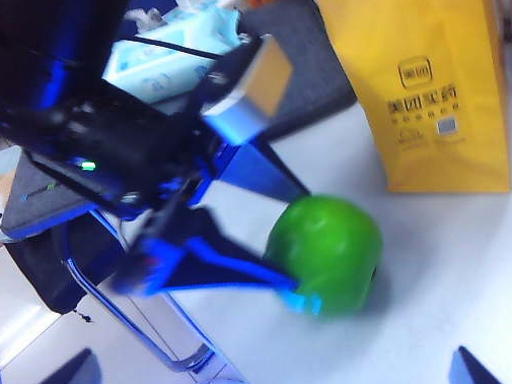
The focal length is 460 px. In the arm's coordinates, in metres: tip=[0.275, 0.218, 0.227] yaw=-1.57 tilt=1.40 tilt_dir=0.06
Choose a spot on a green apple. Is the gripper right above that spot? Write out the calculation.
Green apple: at (324, 240)
Where the gripper would land: below the image
Error right in the image ≈ -0.027 m
Error up in the image ≈ 0.135 m
Image right, in the arm's axes = (cos(yaw), sin(yaw)) = (cos(-1.57), sin(-1.57)) = (0.001, -1.000)
Image up, in the arm's axes = (-sin(yaw), cos(yaw)) = (1.000, 0.001)
Move = error right × image right + error up × image up = -0.027 × (0.001, -1.000) + 0.135 × (1.000, 0.001) = (0.135, 0.027) m
Goal = tip + move = (0.275, 0.218) + (0.135, 0.027) = (0.410, 0.245) m
Length of the move = √(0.135² + 0.027²) = 0.138 m
Lined up (within 0.02 m)? 0.138 ≥ 0.02, so no
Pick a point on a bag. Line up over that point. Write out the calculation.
Bag: at (408, 6)
Where the gripper would land: below the image
Error right in the image ≈ 0.048 m
Error up in the image ≈ 0.212 m
Image right, in the arm's axes = (cos(yaw), sin(yaw)) = (cos(-1.57), sin(-1.57)) = (0.001, -1.000)
Image up, in the arm's axes = (-sin(yaw), cos(yaw)) = (1.000, 0.001)
Move = error right × image right + error up × image up = 0.048 × (0.001, -1.000) + 0.212 × (1.000, 0.001) = (0.212, -0.048) m
Goal = tip + move = (0.275, 0.218) + (0.212, -0.048) = (0.487, 0.170) m
Length of the move = √(0.212² + (-0.048)²) = 0.217 m
Already lined up (within 0.02 m)? 0.217 ≥ 0.02, so no
